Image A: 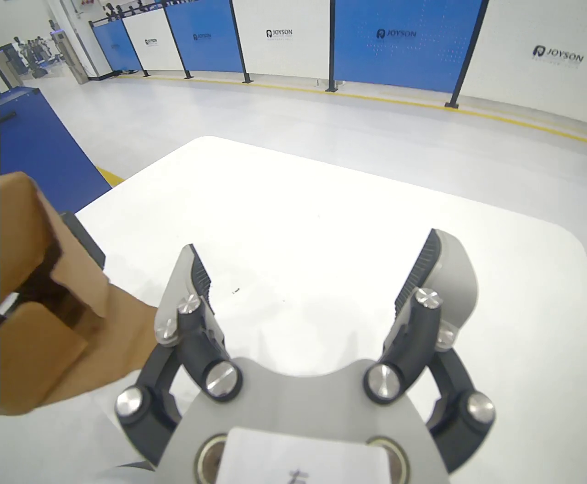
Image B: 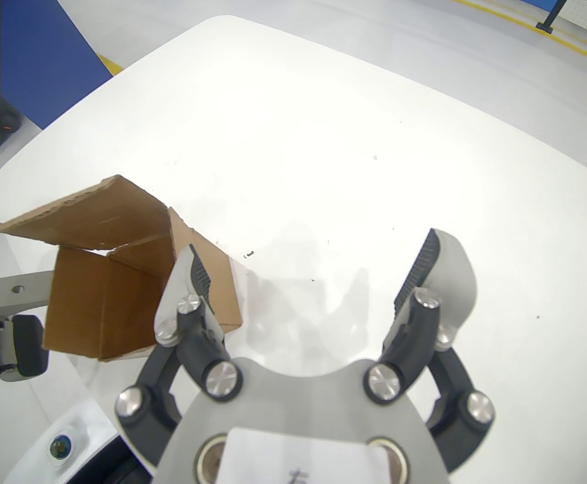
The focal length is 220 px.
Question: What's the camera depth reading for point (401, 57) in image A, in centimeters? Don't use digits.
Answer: Two hundred thirty-six centimetres

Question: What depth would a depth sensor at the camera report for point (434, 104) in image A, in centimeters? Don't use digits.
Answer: Two hundred fifty centimetres

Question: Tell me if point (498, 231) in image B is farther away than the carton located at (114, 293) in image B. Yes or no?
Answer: Yes

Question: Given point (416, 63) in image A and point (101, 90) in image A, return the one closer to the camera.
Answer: Point (416, 63) in image A

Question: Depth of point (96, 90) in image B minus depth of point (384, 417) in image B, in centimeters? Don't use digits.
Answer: Thirty-four centimetres

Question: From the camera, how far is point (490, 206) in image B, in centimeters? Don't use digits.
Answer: Twenty-seven centimetres

